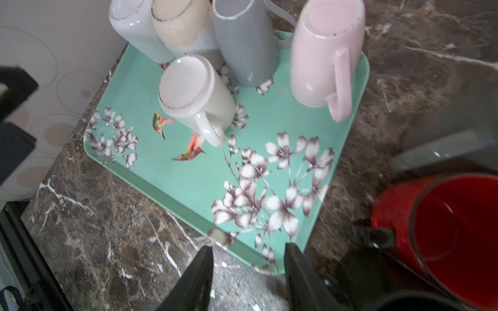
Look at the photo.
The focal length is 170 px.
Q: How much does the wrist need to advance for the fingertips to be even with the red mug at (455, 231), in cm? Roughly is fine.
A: Still 6 centimeters.
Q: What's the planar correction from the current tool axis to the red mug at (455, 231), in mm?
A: It's 219 millimeters to the right and 63 millimeters down.
